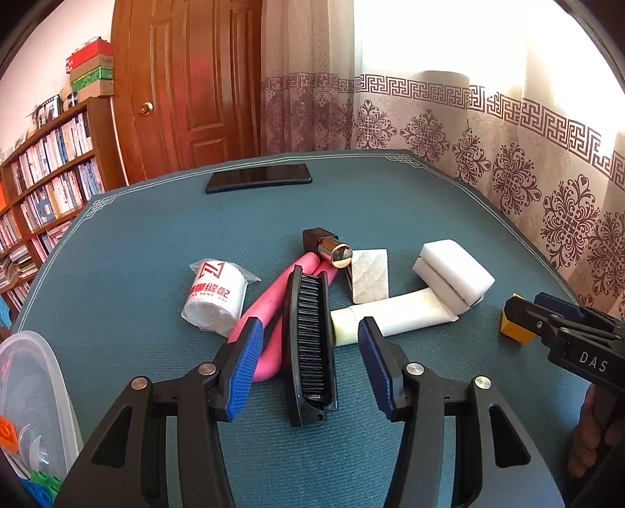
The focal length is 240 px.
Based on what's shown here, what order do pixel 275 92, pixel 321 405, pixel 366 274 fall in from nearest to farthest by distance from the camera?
pixel 321 405 < pixel 366 274 < pixel 275 92

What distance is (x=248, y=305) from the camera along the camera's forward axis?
178 mm

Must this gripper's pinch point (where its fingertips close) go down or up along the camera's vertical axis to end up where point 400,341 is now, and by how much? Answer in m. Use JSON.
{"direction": "down", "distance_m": 0.021}

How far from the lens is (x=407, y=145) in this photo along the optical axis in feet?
1.717

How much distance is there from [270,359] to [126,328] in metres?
0.134

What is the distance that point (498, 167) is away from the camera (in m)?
0.306

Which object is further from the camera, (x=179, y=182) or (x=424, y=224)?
(x=179, y=182)

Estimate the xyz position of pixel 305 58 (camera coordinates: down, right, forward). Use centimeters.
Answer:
(-61.8, -0.8, 53.9)

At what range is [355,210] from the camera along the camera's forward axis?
28.9cm

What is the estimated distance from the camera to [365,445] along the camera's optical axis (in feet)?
0.335

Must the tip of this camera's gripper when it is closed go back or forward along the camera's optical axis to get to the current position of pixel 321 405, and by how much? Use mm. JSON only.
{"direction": "back", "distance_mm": 20}

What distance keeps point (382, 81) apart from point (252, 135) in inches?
34.42

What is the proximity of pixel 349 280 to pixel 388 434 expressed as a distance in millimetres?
119

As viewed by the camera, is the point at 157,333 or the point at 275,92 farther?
the point at 275,92

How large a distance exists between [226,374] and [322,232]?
0.151 m

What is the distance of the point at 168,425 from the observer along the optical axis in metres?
0.102

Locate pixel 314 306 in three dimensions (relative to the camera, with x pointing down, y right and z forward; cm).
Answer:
(2.7, 0.4, 14.0)

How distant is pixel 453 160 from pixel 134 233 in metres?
0.602

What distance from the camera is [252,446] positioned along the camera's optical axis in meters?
0.101

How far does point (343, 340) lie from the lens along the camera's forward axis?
14.0cm

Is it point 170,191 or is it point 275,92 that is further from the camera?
point 275,92

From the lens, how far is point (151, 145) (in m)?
0.946

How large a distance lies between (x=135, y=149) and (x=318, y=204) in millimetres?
1218

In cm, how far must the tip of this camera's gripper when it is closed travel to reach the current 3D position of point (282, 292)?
3.6

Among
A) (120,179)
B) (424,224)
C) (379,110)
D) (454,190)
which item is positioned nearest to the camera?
(424,224)

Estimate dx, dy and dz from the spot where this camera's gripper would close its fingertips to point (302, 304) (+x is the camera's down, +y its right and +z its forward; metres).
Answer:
(-0.010, -0.003, 0.009)

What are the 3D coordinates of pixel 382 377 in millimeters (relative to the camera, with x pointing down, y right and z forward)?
(40, 26, 74)
